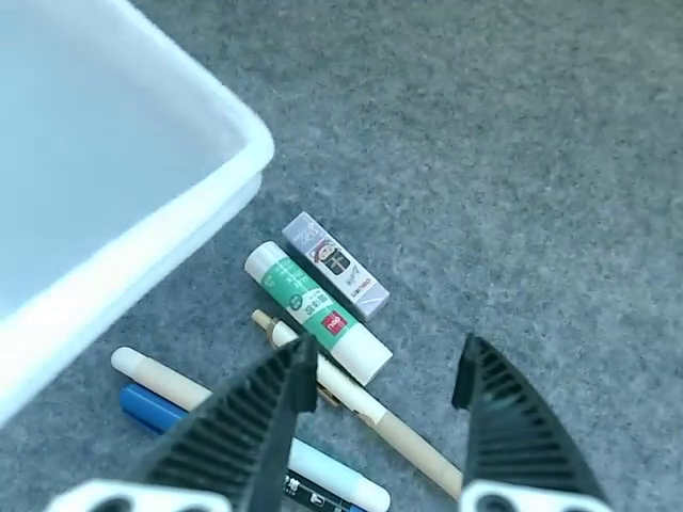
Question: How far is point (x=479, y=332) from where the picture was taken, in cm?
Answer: around 23 cm

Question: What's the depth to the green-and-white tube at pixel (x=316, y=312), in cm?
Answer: around 22 cm

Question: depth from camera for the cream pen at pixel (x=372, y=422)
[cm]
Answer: around 21 cm

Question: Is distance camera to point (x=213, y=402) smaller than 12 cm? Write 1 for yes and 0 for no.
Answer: 1

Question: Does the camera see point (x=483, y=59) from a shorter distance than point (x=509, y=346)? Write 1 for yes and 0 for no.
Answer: 0

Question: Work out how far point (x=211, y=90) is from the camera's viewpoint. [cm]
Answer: around 18 cm

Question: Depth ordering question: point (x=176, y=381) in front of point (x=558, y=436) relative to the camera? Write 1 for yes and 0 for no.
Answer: 0

